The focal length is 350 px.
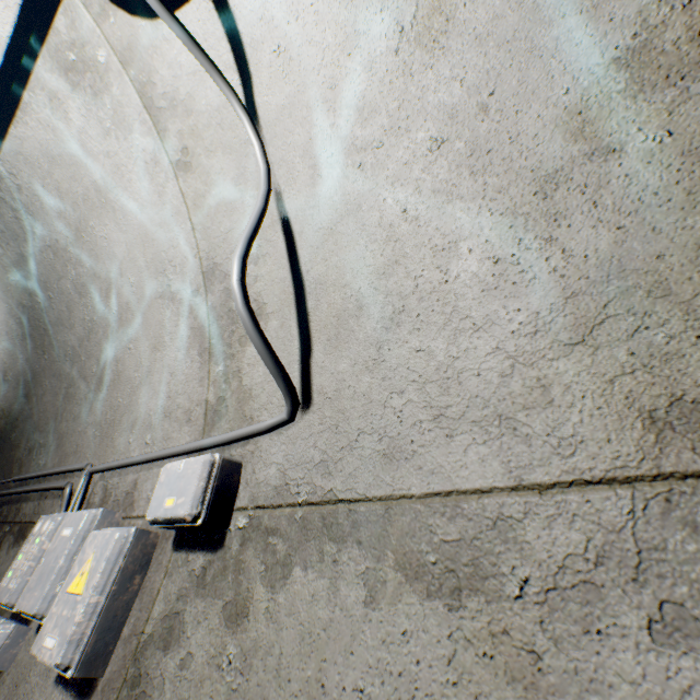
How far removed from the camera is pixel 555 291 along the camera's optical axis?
0.75 m

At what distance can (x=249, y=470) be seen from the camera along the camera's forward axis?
1166 millimetres

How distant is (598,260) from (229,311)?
1319 mm

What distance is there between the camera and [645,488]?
546 mm

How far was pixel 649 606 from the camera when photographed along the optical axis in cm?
49

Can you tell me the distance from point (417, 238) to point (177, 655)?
1.33 meters

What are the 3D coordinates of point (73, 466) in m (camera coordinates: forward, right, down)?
(2.08, -1.64, 0.69)

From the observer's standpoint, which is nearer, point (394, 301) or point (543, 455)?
point (543, 455)

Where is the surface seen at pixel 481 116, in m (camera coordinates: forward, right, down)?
(0.94, 0.35, -0.63)

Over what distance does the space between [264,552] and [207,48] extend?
190 cm

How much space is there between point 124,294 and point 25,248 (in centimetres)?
122

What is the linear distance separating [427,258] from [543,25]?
2.02 ft

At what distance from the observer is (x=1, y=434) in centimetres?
306

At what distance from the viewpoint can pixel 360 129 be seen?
46.0 inches

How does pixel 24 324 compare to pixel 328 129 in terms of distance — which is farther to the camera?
pixel 24 324

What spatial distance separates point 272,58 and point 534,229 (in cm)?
120

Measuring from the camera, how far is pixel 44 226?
241 cm

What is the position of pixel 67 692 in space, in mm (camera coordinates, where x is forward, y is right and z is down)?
(1141, -921, 1117)

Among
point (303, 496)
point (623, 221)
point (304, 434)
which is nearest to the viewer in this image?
point (623, 221)

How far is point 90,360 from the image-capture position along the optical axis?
241 cm

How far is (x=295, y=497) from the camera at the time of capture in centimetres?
99

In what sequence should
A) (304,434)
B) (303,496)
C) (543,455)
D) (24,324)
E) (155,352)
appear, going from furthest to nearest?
(24,324)
(155,352)
(304,434)
(303,496)
(543,455)

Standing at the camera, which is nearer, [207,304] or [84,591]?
[84,591]
